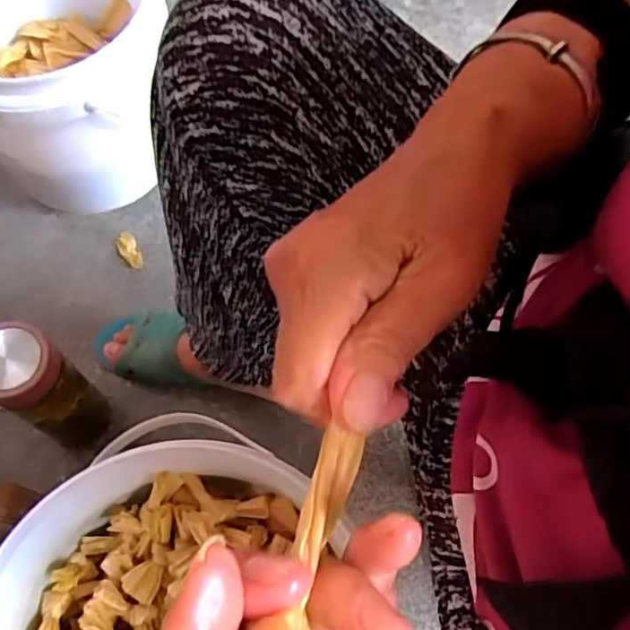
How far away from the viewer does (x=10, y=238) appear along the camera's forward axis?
74.1 cm

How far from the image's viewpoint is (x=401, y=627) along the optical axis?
0.144 meters

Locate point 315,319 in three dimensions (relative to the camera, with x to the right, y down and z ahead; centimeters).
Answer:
(0.0, 0.2, 18.1)

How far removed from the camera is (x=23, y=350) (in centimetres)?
52.1

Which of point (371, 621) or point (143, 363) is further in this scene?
point (143, 363)

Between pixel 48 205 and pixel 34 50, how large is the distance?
172mm

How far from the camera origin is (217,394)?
26.45 inches

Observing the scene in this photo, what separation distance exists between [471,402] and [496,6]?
0.860 meters

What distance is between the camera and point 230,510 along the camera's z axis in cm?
43.9

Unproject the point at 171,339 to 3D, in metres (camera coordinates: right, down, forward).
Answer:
(-0.153, 0.027, 0.650)

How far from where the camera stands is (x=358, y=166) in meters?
0.317

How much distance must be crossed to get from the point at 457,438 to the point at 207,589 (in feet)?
0.596

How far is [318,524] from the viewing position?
0.161 m

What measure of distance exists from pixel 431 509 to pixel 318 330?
0.596ft

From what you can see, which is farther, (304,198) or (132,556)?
(132,556)

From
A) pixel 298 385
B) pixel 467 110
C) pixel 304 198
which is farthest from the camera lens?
pixel 304 198

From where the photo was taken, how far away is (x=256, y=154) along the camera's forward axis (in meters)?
0.324

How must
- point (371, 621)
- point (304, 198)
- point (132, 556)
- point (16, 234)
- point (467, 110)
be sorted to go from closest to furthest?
point (371, 621), point (467, 110), point (304, 198), point (132, 556), point (16, 234)

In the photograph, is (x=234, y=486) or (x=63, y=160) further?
(x=63, y=160)

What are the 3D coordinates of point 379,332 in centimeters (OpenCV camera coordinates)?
(1.9, 0.6, 18.3)

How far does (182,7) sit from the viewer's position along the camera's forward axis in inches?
12.25

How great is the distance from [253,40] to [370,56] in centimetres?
5.7

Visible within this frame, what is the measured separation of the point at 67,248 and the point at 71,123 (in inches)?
7.00
